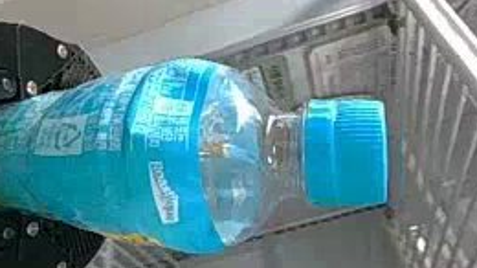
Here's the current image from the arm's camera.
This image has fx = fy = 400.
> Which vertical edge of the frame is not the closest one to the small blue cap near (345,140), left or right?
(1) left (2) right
1
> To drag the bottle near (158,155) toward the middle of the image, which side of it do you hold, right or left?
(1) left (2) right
2
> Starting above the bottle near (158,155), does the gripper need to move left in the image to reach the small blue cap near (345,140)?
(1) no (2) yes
1
